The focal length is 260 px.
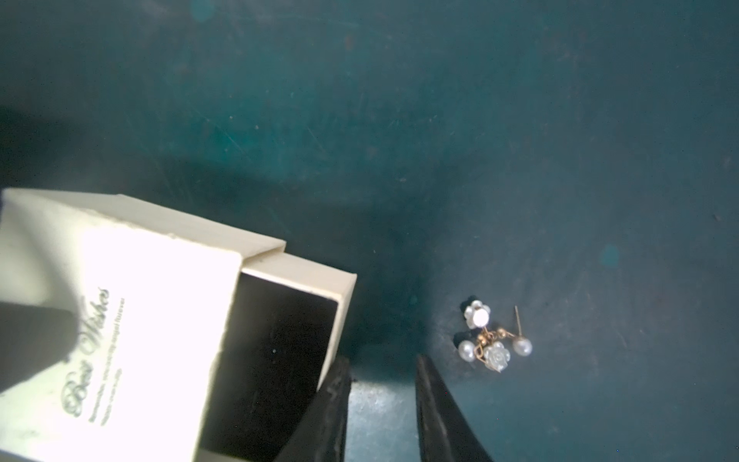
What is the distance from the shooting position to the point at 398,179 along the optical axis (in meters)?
0.119

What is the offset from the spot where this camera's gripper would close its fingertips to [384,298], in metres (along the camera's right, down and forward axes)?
(0.006, -0.020, 0.025)

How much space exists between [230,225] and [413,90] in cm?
10.2

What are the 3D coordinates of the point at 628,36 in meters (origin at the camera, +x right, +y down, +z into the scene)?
(0.117, -0.081, 0.117)

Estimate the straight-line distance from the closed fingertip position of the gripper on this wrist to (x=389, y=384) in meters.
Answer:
0.032

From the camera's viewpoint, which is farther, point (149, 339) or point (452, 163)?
point (452, 163)

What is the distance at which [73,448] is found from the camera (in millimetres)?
83

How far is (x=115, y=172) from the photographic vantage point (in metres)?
0.119

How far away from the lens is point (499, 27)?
11.7 cm

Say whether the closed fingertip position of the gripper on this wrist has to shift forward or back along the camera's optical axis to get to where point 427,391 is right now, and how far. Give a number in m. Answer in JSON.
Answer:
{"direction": "back", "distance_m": 0.019}

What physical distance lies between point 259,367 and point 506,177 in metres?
0.123

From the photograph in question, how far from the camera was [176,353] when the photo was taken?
0.268 ft

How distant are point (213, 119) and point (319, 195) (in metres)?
0.058

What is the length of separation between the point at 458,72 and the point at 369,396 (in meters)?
0.145

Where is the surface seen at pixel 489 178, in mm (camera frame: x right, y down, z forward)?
(54, -21, 119)

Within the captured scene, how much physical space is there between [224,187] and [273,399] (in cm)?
8.5

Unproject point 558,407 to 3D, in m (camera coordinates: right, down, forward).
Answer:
(0.088, 0.078, 0.121)

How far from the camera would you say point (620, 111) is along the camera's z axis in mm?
118

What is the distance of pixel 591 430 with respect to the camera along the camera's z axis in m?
0.121

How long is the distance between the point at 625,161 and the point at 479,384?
117 millimetres

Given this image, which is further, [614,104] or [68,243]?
[614,104]

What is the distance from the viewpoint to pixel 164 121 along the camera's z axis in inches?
4.65

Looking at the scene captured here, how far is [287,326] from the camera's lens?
3.32 inches

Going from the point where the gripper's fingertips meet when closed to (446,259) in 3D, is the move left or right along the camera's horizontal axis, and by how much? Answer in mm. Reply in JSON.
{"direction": "right", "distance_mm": 34}
